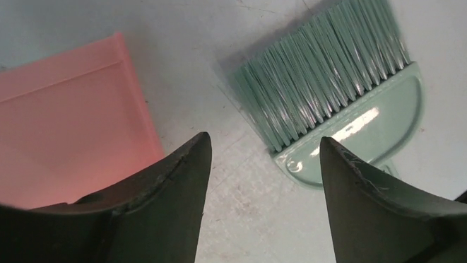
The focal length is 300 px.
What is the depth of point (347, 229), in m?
0.094
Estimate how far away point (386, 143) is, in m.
0.227
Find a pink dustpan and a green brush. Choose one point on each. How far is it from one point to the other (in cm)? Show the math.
Pink dustpan: pixel (61, 138), depth ≈ 18.5 cm
Green brush: pixel (330, 83), depth ≈ 21.1 cm
Gap across the image ≈ 17.4 cm
Depth gap = 21.1 - 18.5 = 2.6 cm
Straight-line distance = sqrt(gap across the image^2 + depth gap^2) = sqrt(17.4^2 + 2.6^2) = 17.6 cm
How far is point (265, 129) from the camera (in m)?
0.207
